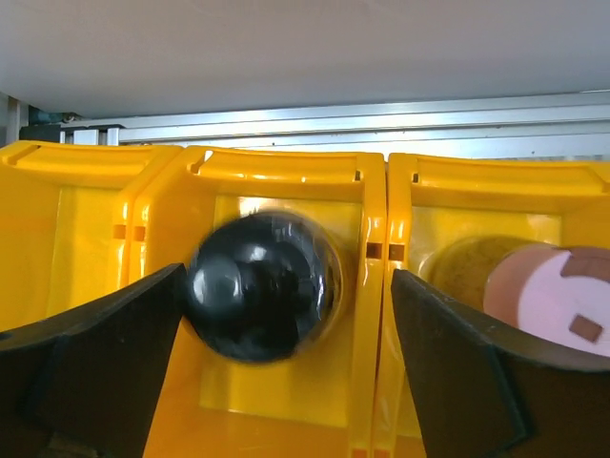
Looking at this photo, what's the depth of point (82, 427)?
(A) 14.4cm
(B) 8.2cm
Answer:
B
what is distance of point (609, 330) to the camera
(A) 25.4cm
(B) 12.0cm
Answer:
B
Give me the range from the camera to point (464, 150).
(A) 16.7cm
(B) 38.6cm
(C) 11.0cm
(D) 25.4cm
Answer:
D
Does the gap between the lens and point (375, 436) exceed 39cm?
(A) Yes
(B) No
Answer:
B
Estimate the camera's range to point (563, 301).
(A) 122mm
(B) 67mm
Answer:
A
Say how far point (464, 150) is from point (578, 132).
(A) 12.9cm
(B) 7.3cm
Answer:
B
